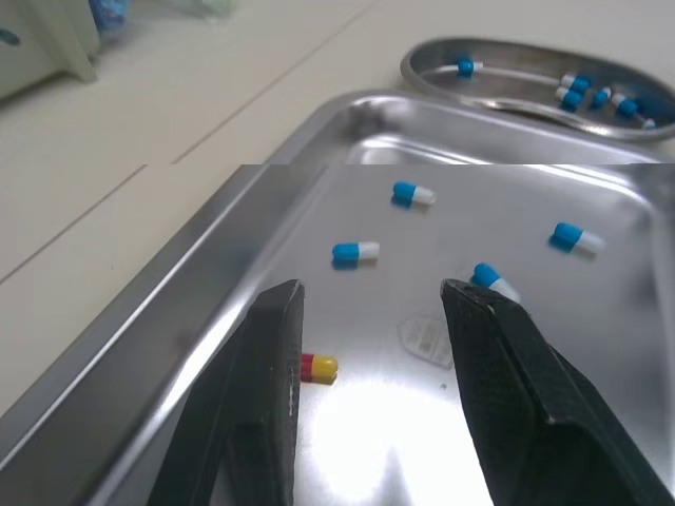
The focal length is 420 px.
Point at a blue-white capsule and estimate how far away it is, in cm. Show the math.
Location: (345, 250)
Opposite edges: (332, 251), (379, 251)
Apparent size = 379 - 332 = 47 px
Actual size: about 2.2 cm
Distance = focal length * actual size / apparent size = 420 * 2.2 / 47 = 19.7 cm
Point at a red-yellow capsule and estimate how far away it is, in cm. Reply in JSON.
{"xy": [320, 368], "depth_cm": 14.8}
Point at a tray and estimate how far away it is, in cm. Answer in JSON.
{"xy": [519, 78], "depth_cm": 31.2}
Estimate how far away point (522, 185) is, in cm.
22.9
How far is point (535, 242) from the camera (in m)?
0.199
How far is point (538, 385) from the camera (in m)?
0.061
